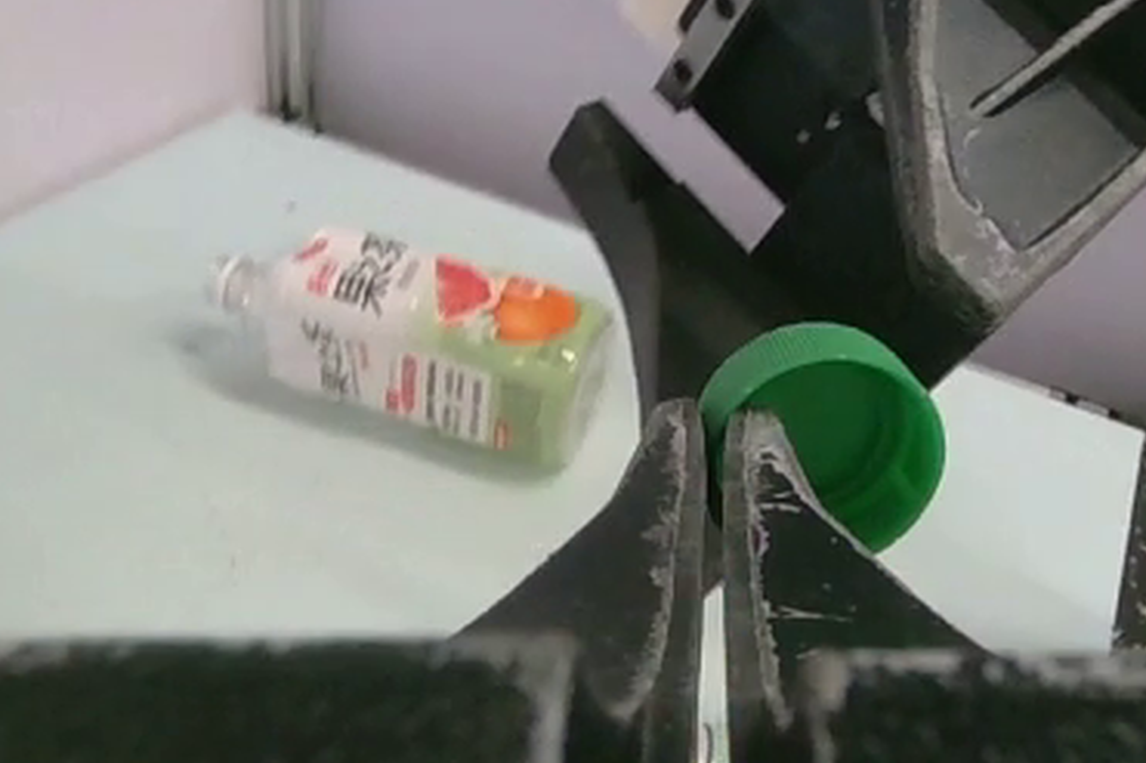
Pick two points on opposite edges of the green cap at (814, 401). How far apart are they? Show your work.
Physical size: about 3.0 cm
Edge pixels: (739, 349), (936, 488)
Size in pixels = sqrt((936 - 739)^2 + (488 - 349)^2) = 241 px
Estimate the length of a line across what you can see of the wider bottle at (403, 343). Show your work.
Physical size: about 8.6 cm
Edge pixels: (382, 409), (432, 253)
Size in pixels = sqrt((432 - 382)^2 + (409 - 253)^2) = 164 px
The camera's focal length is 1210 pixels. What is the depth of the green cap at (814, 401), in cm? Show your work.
Depth = focal length * physical size / size in pixels = 1210 * 3.0 / 241 = 15.1 cm
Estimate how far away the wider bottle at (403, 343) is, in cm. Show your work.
Depth = focal length * physical size / size in pixels = 1210 * 8.6 / 164 = 63.5 cm
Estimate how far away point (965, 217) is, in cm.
15.6
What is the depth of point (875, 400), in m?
0.15
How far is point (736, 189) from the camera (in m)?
0.86
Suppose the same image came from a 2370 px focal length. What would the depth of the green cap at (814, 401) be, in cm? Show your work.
Depth = focal length * physical size / size in pixels = 2370 * 3.0 / 241 = 29.5 cm
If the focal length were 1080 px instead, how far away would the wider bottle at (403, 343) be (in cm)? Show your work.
Depth = focal length * physical size / size in pixels = 1080 * 8.6 / 164 = 56.6 cm
